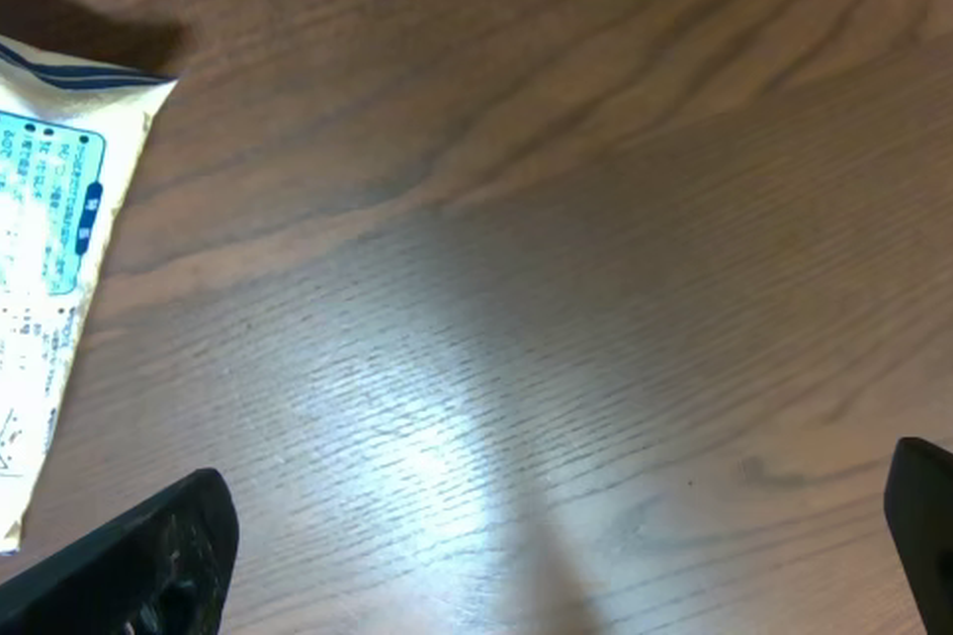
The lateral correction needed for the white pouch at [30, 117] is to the left.
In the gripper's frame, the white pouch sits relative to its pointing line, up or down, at 0.034 m up.
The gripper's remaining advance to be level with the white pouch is 0.125 m.
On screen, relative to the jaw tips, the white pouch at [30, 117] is higher.
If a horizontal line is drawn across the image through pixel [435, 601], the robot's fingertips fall above it.
